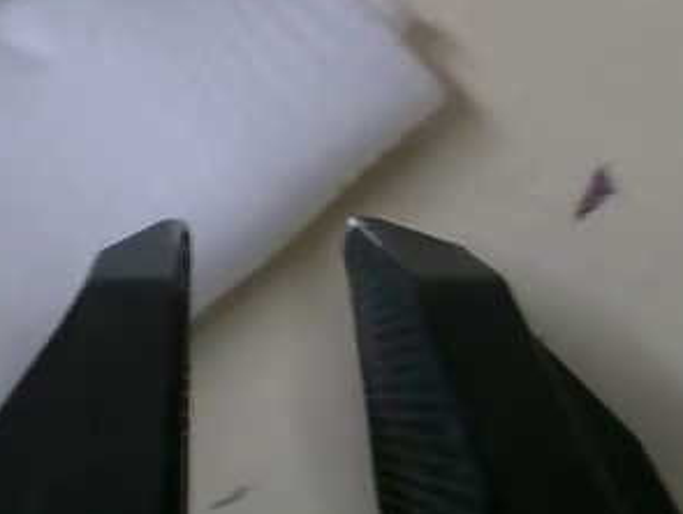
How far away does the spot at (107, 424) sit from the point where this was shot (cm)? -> approx. 6.5 cm
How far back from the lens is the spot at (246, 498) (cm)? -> approx. 11.9 cm
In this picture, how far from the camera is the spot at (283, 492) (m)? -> approx. 0.118 m
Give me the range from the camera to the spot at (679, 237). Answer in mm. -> approx. 116 mm
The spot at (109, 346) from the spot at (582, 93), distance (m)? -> approx. 0.078 m
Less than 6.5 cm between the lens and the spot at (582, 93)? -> no
